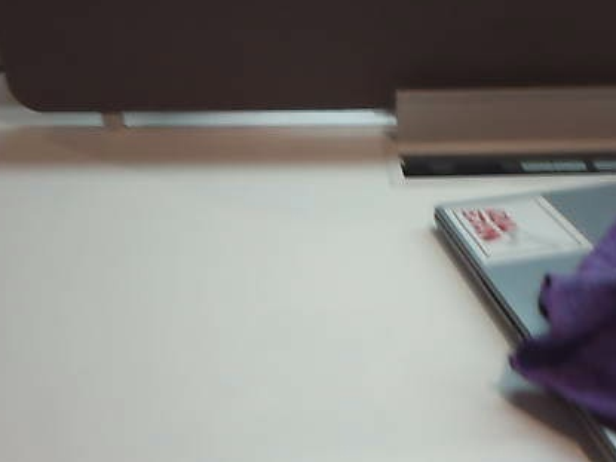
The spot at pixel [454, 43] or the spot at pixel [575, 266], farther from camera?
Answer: the spot at pixel [454, 43]
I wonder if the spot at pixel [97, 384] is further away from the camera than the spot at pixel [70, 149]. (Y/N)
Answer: N
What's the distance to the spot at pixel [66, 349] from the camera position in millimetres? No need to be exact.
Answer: 456 millimetres
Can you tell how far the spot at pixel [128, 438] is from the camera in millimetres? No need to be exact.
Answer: 385 millimetres
